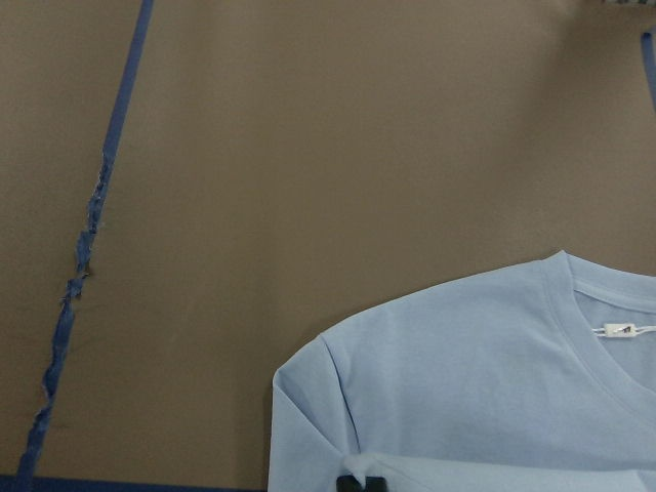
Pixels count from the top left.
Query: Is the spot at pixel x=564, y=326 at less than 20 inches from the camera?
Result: Yes.
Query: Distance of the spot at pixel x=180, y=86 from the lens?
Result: About 13.8 inches.
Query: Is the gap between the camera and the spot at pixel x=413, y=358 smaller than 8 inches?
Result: No.
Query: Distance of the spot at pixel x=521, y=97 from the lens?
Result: About 14.0 inches.
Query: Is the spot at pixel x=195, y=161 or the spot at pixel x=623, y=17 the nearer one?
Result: The spot at pixel x=195, y=161.
